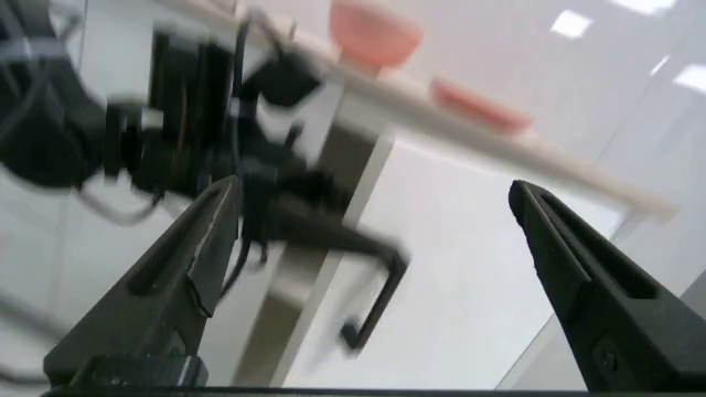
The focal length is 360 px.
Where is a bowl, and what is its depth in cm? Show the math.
Location: (376, 36)
Endpoints: (330, 18), (410, 54)
Size in the image = √((410 − 330)² + (54 − 18)²) = 88 px
Actual size ≈ 12.5 cm
Distance from the camera = focal length × actual size ÷ size in the image = 360 × 12.5 ÷ 88 = 51.1 cm
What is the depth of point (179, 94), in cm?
24.0
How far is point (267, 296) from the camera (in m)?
0.61
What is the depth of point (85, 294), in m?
0.72
